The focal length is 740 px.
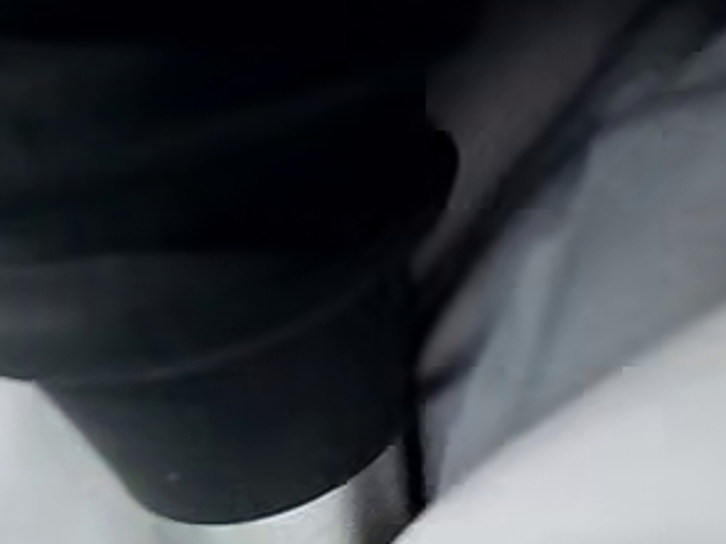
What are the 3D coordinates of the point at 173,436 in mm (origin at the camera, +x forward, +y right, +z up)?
(77, -19, -17)

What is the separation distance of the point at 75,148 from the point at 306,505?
4.1cm

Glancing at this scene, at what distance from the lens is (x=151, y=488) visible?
81mm

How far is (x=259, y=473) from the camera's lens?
0.08 meters

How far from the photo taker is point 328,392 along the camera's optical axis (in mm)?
78

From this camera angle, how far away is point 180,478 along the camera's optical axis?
0.258 feet

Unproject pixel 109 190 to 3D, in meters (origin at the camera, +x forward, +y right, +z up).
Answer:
(0.065, -0.020, 0.006)

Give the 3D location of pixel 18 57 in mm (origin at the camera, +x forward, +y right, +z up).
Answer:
(62, -25, 15)

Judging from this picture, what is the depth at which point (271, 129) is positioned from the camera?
65 mm

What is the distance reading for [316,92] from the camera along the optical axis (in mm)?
69

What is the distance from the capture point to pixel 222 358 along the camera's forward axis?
72 mm

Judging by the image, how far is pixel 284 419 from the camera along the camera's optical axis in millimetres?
76

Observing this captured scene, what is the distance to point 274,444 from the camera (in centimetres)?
7.7
